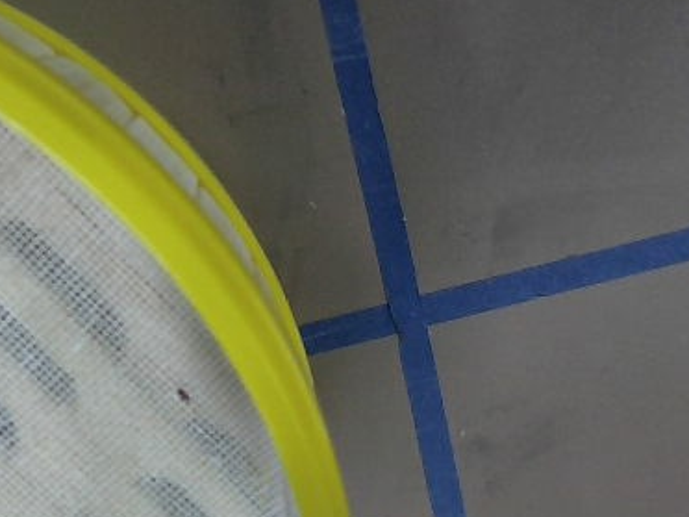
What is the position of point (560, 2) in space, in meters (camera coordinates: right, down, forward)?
(0.060, -0.071, 0.244)

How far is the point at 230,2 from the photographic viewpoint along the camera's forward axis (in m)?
0.232

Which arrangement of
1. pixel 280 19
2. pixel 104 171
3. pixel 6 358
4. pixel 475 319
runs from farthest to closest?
1. pixel 475 319
2. pixel 280 19
3. pixel 6 358
4. pixel 104 171

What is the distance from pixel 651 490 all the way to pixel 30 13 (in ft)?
0.777

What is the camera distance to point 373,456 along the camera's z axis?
26.7cm

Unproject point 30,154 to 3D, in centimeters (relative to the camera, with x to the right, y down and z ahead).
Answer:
(-5.2, -1.7, 13.8)

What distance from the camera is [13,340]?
0.150 meters

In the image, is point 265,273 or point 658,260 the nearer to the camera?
point 265,273

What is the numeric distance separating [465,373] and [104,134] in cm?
17.5

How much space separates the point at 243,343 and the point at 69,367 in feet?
0.156

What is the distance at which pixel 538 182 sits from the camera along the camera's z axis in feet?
0.837

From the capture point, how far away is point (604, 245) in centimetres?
26.2

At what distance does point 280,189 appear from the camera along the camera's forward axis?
0.245 meters

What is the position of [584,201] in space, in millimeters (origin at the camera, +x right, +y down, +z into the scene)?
(70, -17, 258)

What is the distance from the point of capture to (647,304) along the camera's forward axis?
0.268 metres

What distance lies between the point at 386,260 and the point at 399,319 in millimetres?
19

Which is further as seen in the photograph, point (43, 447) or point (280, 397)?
point (43, 447)

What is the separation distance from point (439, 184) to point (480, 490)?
9.8cm

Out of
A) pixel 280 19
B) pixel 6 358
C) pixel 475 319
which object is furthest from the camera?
pixel 475 319

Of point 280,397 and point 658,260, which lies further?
point 658,260

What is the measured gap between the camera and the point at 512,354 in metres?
0.266

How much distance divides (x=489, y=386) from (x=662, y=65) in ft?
0.347

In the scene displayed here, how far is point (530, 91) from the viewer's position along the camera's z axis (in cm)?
24.9
